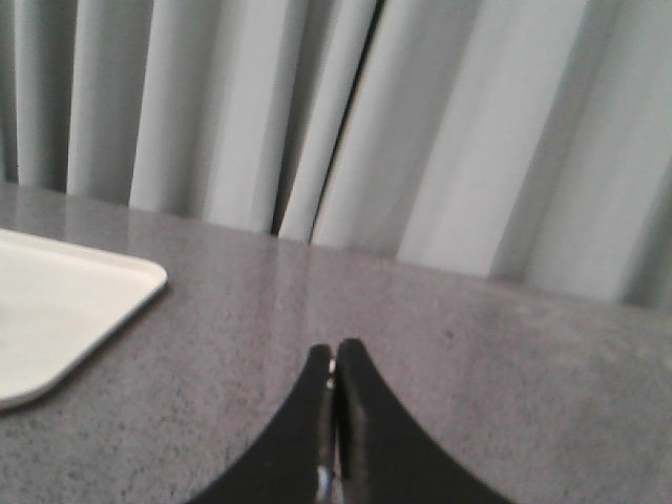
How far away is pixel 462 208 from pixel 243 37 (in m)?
0.34

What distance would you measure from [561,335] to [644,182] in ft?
0.77

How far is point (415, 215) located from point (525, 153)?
159 mm

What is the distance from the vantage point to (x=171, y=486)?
264mm

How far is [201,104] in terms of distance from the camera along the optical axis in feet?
2.17

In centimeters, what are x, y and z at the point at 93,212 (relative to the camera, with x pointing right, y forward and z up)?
(-28.6, 62.3, 3.3)

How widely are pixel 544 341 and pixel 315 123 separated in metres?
0.35

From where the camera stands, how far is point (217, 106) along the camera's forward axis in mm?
657

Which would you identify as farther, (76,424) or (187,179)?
(187,179)

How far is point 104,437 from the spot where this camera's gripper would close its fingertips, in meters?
0.23

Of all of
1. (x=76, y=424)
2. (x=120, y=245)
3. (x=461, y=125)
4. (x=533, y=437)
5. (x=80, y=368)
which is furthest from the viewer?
(x=461, y=125)

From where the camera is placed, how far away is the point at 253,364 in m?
0.38

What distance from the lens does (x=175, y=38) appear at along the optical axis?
24.22 inches

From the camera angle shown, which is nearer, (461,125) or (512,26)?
(512,26)

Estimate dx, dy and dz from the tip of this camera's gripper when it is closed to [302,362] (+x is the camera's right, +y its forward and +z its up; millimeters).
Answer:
(-26, 281, -62)

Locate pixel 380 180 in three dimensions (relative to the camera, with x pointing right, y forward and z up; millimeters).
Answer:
(61, 658, 76)

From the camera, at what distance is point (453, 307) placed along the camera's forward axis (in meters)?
0.56

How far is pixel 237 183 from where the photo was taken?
0.66 m

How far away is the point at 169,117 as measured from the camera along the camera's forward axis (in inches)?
25.40

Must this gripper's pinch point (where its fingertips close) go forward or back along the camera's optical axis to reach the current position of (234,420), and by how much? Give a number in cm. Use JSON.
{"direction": "forward", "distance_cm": 20.4}

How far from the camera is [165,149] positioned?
0.66m

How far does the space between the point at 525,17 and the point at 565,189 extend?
22.0cm

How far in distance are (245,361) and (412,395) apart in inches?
4.97

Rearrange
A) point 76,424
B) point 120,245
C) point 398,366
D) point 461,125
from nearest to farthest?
1. point 76,424
2. point 398,366
3. point 120,245
4. point 461,125

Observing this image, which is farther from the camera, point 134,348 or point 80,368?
point 134,348

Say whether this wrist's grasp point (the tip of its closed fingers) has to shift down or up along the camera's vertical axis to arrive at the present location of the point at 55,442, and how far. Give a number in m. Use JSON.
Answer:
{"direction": "down", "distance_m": 0.076}

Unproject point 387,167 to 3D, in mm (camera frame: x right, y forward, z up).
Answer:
(70, 655, 92)
